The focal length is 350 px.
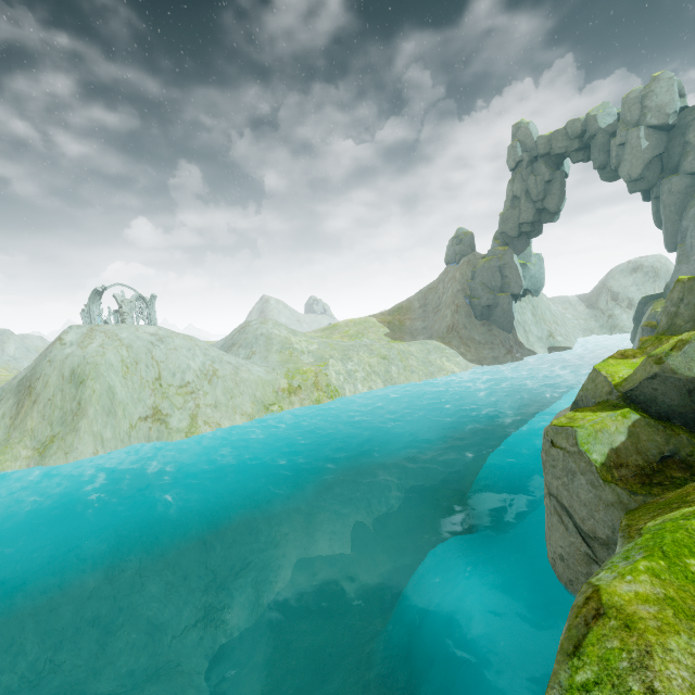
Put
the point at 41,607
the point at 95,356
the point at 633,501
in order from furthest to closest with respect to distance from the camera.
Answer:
the point at 95,356 → the point at 41,607 → the point at 633,501

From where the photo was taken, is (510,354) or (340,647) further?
(510,354)

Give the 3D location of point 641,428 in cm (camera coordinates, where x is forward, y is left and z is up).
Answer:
(838, -709, -195)

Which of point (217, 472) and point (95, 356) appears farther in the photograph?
point (95, 356)

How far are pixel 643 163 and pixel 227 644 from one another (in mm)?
51587

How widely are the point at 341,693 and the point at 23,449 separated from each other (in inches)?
960

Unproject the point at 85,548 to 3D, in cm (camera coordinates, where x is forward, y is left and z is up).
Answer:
(1817, 1371, -1053)

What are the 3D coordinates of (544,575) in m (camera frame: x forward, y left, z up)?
(10.33, -5.86, -6.76)

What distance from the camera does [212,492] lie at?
70.5ft

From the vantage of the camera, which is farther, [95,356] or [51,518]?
[95,356]

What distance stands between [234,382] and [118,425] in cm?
847

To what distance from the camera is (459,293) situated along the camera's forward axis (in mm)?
48375

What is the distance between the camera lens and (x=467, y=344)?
44156 mm

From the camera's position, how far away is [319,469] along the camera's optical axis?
85.6 ft

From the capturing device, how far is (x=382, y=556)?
22078 mm

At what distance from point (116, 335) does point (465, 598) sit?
28.7 m

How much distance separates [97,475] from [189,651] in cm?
1256

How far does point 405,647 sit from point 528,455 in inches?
435

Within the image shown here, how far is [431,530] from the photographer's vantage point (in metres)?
24.6

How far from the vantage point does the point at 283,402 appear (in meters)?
30.5

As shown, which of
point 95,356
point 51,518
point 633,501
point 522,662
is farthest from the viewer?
point 95,356

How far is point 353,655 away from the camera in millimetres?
13383

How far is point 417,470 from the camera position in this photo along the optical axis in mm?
28047
